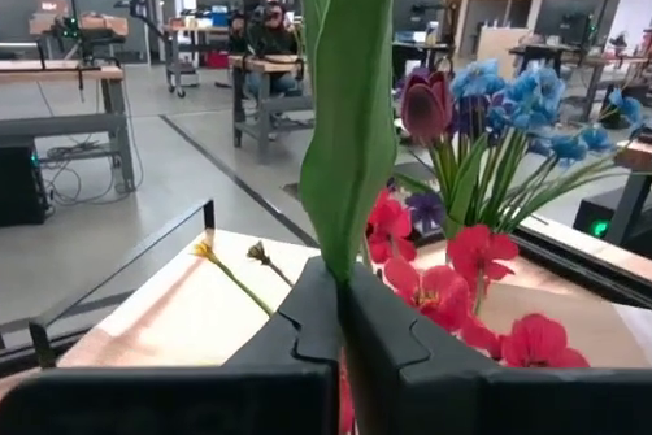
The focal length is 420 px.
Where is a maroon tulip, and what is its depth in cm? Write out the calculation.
Position in the image: (422, 111)
Opposite edges: (405, 85), (435, 138)
Span in the image = sqrt((435 - 405)^2 + (138 - 85)^2) = 61 px
Real span: about 4.4 cm
Distance from the camera = focal length * real span / span in the image = 420 * 4.4 / 61 = 30.3 cm
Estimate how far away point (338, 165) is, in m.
0.092
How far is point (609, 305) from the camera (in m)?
0.329
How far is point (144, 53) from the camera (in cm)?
600.2
